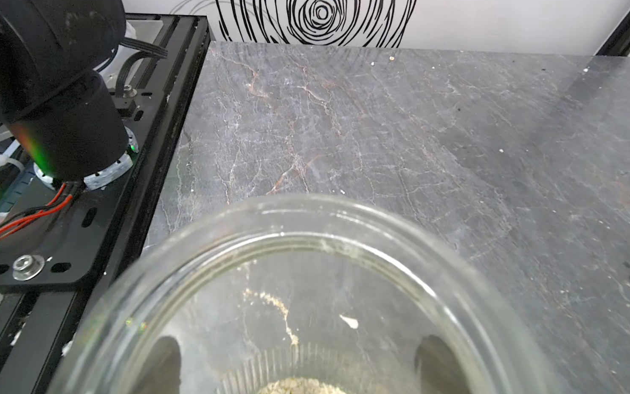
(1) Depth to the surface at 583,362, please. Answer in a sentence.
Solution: The surface at 583,362 lies at roughly 0.180 meters from the camera.
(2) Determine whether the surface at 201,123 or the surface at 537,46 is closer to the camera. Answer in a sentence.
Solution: Between the surface at 201,123 and the surface at 537,46, the lens is nearest to the surface at 201,123.
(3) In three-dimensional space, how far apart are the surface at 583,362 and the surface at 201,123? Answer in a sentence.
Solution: Measured in 3D, the distance from the surface at 583,362 to the surface at 201,123 is 0.330 meters.
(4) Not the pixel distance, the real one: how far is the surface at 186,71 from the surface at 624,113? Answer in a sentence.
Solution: The surface at 624,113 lies at a distance from the surface at 186,71 of about 0.540 meters.
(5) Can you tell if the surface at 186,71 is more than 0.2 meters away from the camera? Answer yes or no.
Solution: yes
